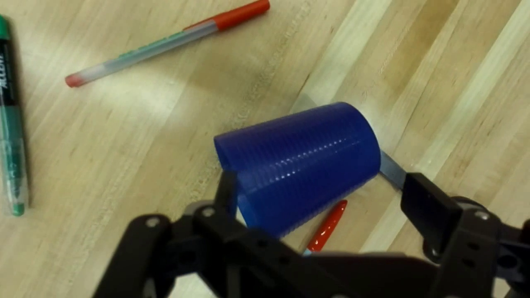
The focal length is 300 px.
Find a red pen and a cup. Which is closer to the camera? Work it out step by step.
Red pen: at (165, 46), depth ≈ 21.6 cm
Cup: at (298, 161), depth ≈ 17.2 cm
Depths: 17.2 < 21.6
Answer: cup
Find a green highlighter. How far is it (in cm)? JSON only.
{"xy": [12, 123], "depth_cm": 20.4}
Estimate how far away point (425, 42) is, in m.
0.262
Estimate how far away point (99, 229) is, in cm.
23.7
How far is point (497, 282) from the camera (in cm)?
33.6
